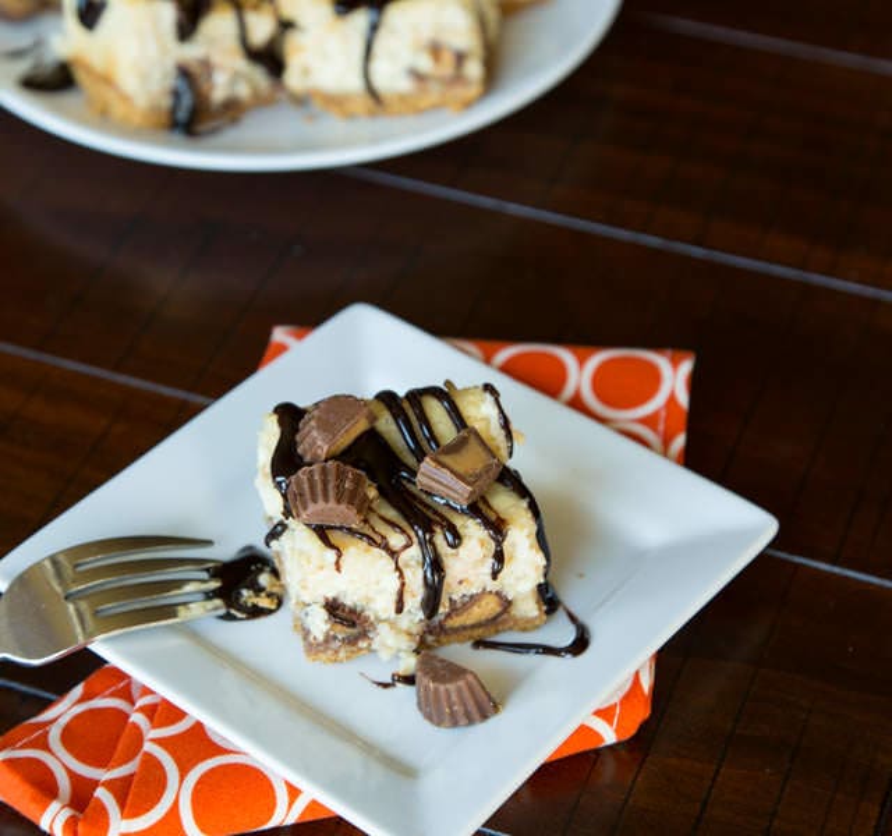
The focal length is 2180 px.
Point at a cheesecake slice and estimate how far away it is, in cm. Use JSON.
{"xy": [402, 521], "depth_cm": 55.6}
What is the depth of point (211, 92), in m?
0.748
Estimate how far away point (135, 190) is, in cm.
75.2
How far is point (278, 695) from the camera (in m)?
0.561
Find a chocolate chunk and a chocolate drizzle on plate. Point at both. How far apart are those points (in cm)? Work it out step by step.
Chocolate chunk: pixel (459, 468), depth ≈ 55.1 cm
Chocolate drizzle on plate: pixel (538, 647), depth ≈ 57.0 cm
Offset in the image plane ≈ 5.1 cm
Depth offset = 57.0 − 55.1 = 1.9 cm
Distance = √(offset in the image plane² + depth offset²) = √(5.1² + 1.9²) = 5.4 cm
